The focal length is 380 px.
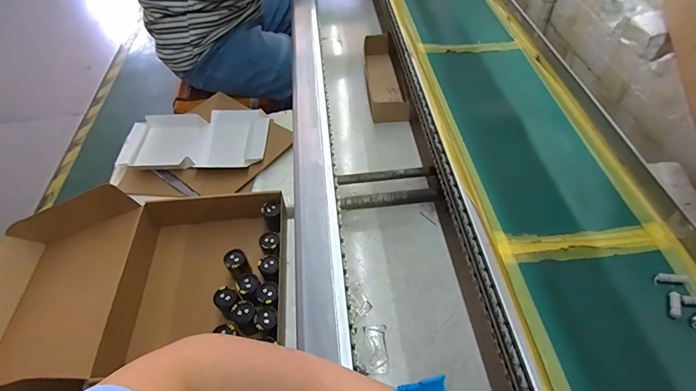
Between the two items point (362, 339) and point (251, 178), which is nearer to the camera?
point (362, 339)

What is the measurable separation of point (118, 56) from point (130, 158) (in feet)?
6.10

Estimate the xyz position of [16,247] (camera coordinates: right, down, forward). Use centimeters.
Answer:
(-61.2, 9.5, 70.6)

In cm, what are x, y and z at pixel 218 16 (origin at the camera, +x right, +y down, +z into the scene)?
(-32.2, -44.6, 95.3)

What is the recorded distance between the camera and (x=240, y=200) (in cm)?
67.8

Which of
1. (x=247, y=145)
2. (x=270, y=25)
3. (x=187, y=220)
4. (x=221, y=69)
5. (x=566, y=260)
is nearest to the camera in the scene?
(x=566, y=260)

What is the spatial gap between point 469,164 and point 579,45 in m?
0.41

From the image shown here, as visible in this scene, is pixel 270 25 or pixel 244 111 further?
pixel 270 25

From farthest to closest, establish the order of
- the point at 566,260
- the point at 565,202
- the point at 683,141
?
1. the point at 683,141
2. the point at 565,202
3. the point at 566,260

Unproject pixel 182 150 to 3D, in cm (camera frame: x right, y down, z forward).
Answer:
(-35.7, -9.7, 82.4)

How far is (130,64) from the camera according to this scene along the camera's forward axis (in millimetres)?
2207

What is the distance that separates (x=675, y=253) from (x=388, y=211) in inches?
13.05

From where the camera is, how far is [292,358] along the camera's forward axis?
0.953ft

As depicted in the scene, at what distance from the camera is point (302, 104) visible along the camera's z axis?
55.3 cm

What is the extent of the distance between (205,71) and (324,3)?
0.39m

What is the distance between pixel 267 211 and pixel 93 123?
169.3cm

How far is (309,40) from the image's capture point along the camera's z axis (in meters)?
0.66

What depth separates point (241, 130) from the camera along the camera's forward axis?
0.85 meters

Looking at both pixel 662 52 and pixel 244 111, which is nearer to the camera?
pixel 662 52

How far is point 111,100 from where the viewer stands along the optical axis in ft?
6.47

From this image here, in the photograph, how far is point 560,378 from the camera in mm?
311

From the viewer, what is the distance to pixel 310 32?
26.69 inches

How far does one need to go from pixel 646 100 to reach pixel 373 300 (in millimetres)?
486
